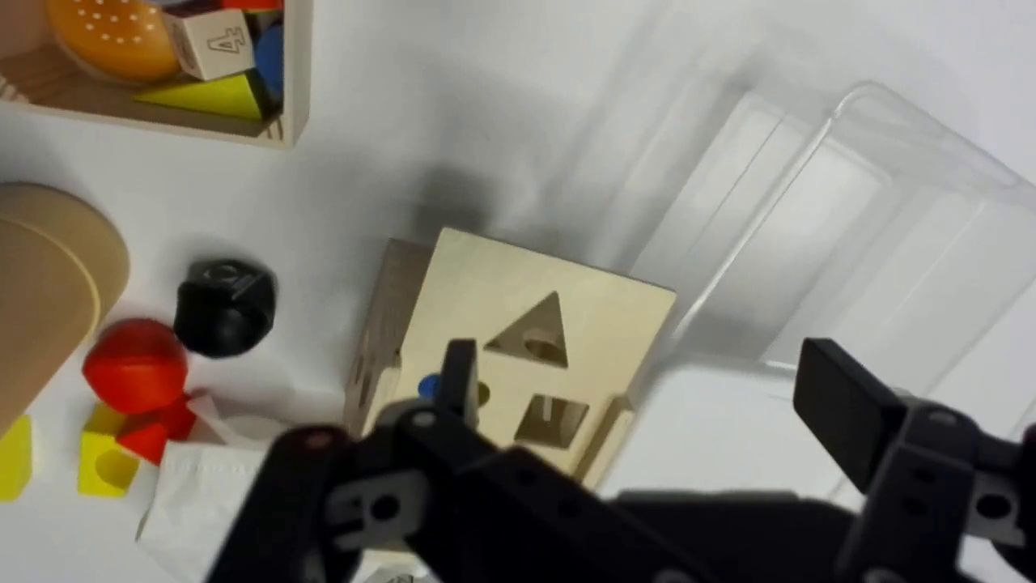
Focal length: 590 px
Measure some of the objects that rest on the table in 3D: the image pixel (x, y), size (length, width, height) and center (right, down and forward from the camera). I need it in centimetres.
1. black round object: [226, 308]; [5.3, 4.7, 4.8]; [-18.3, 0.7, 38.2] cm
2. red block: [146, 436]; [3.7, 3.1, 4.6]; [-24.8, 8.8, 41.9] cm

